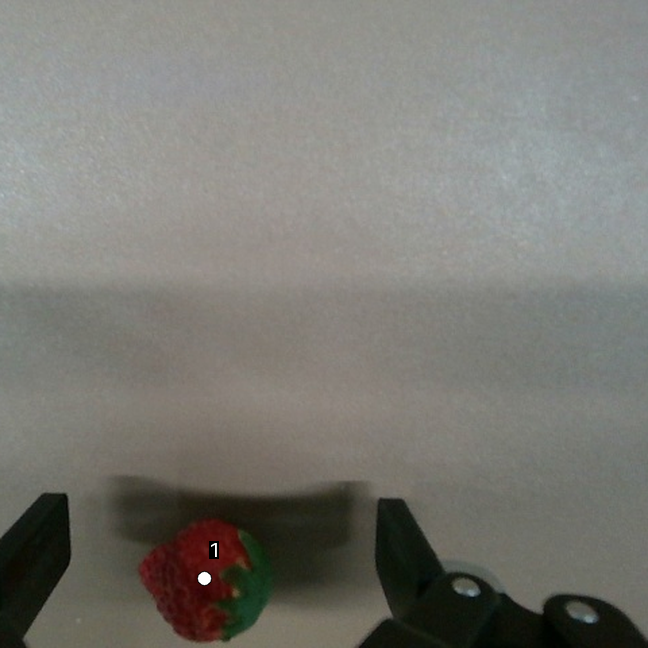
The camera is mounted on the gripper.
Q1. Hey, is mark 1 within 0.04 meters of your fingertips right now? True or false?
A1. true

